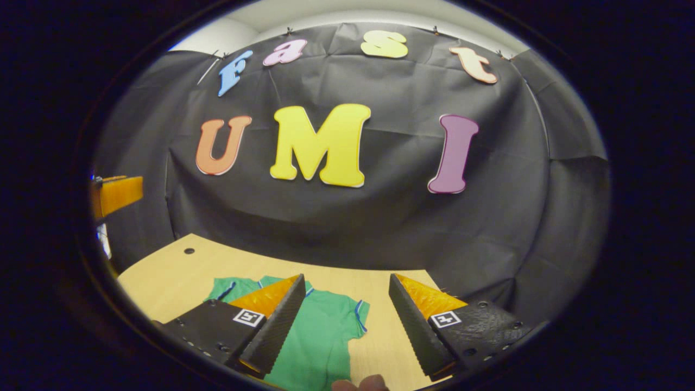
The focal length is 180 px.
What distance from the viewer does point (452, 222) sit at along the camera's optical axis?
56.0cm

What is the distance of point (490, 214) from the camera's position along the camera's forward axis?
1.662 feet

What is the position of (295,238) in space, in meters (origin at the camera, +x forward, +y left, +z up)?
(0.644, 0.208, -0.169)

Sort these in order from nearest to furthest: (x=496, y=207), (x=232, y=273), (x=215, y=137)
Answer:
(x=232, y=273)
(x=496, y=207)
(x=215, y=137)

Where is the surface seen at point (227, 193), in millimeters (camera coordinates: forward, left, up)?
(610, 519, 31)

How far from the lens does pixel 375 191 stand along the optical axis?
0.566 m

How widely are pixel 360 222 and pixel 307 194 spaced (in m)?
0.219

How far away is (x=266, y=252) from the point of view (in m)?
0.677

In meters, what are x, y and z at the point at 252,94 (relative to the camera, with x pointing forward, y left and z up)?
(0.547, 0.432, 0.533)

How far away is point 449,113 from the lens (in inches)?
19.01

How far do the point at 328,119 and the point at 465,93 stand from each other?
22.87 inches

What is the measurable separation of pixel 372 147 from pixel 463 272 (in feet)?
2.123

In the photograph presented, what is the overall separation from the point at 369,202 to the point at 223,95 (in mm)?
942

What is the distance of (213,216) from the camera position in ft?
2.125

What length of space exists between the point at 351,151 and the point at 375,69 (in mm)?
423

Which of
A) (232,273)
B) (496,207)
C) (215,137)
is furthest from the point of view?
(215,137)

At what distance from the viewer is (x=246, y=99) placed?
1.801ft

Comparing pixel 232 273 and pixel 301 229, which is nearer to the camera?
pixel 232 273

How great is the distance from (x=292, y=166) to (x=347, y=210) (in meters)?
0.259

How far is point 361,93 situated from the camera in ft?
1.693

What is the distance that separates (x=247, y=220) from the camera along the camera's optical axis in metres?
0.636

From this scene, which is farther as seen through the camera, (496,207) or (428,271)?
(428,271)

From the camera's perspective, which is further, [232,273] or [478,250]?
[478,250]
